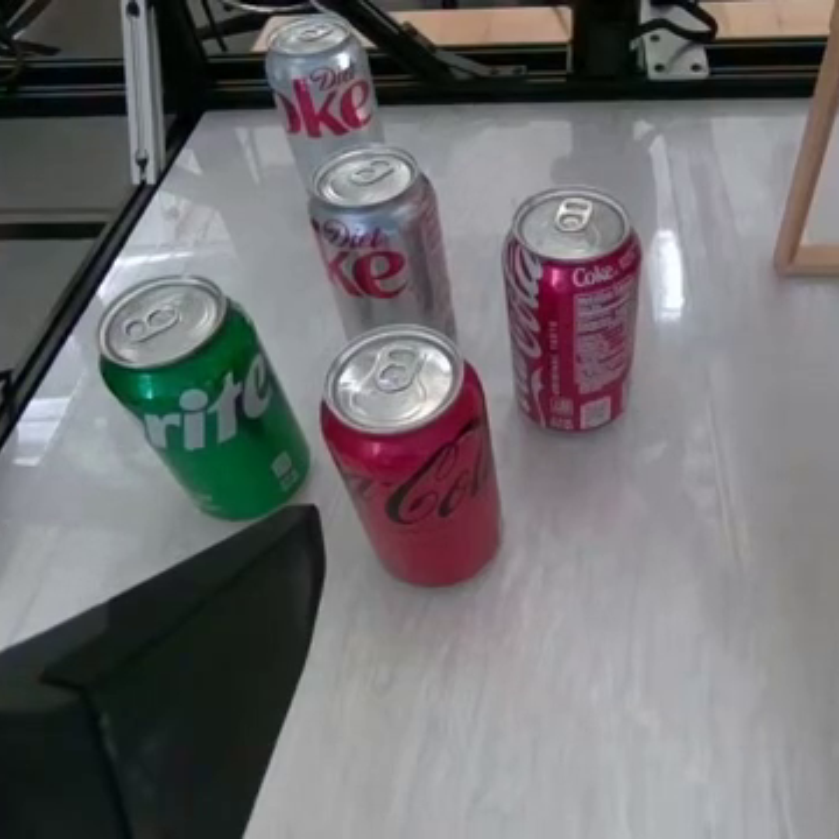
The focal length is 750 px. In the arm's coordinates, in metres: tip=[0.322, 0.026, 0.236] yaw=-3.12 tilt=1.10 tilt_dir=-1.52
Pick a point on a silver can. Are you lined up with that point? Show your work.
Silver can: at (376, 222)
Where the gripper would land if lowered vertically: below the picture
Gap right in the picture: about -0.088 m
Gap up in the picture: about 0.257 m
Picture right, in the arm's axes = (cos(yaw), sin(yaw)) = (cos(-3.12), sin(-3.12)) = (-1.000, -0.022)
Picture up, in the arm's axes = (-sin(yaw), cos(yaw)) = (0.022, -1.000)
Move = gap right * picture right + gap up * picture up = -0.088 * (-1.000, -0.022) + 0.257 * (0.022, -1.000) = (0.094, -0.255) m
Target = tip + move = (0.322, 0.026) + (0.094, -0.255) = (0.416, -0.229) m
Distance to move = sqrt(0.094^2 + (-0.255)^2) = 0.272 m
Lined up (within 0.02 m)? 0.272 >= 0.02, so no
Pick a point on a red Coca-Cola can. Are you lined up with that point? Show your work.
Red Coca-Cola can: at (406, 434)
Where the gripper would land if lowered vertically: below the picture
Gap right in the picture: about -0.060 m
Gap up in the picture: about 0.122 m
Picture right, in the arm's axes = (cos(yaw), sin(yaw)) = (cos(-3.12), sin(-3.12)) = (-1.000, -0.022)
Picture up, in the arm's axes = (-sin(yaw), cos(yaw)) = (0.022, -1.000)
Move = gap right * picture right + gap up * picture up = -0.060 * (-1.000, -0.022) + 0.122 * (0.022, -1.000) = (0.063, -0.121) m
Target = tip + move = (0.322, 0.026) + (0.063, -0.121) = (0.385, -0.095) m
Distance to move = sqrt(0.063^2 + (-0.121)^2) = 0.136 m
Lined up (within 0.02 m)? 0.136 >= 0.02, so no
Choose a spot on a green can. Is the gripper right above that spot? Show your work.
Green can: at (185, 364)
Where the gripper would land if lowered vertically: below the picture
Gap right in the picture: about -0.157 m
Gap up in the picture: about 0.163 m
Picture right, in the arm's axes = (cos(yaw), sin(yaw)) = (cos(-3.12), sin(-3.12)) = (-1.000, -0.022)
Picture up, in the arm's axes = (-sin(yaw), cos(yaw)) = (0.022, -1.000)
Move = gap right * picture right + gap up * picture up = -0.157 * (-1.000, -0.022) + 0.163 * (0.022, -1.000) = (0.161, -0.160) m
Target = tip + move = (0.322, 0.026) + (0.161, -0.160) = (0.483, -0.134) m
Distance to move = sqrt(0.161^2 + (-0.160)^2) = 0.227 m
Lined up (within 0.02 m)? 0.227 >= 0.02, so no
